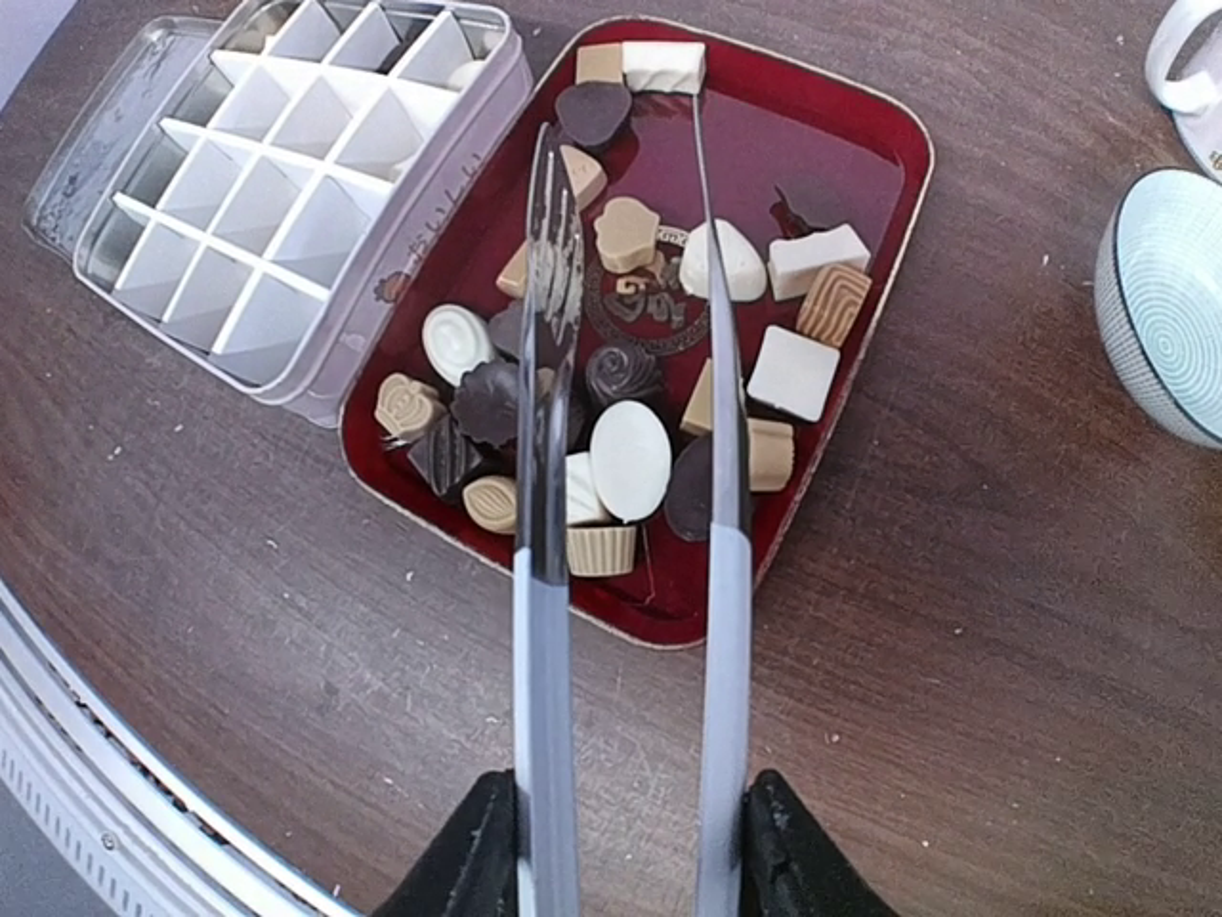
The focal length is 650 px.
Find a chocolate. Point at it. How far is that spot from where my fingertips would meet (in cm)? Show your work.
Where the fingertips would meet: at (630, 800), depth: about 9.2 cm
Chocolate: at (621, 373), depth: about 22.3 cm
Forward = object depth - fingertip depth = 22.3 - 9.2 = 13.1 cm
Right of the fingertips: about -0.1 cm
Down from the fingertips: about -8.2 cm
Distance = sqrt(forward^2 + right^2 + down^2) = sqrt(13.1^2 + (-0.1)^2 + (-8.2)^2) = 15.5 cm
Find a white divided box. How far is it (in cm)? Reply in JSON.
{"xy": [249, 205], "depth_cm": 23.3}
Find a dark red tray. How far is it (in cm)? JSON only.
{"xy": [783, 119], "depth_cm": 25.3}
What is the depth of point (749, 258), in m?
0.23
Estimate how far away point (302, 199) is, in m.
0.22
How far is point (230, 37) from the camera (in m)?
0.25
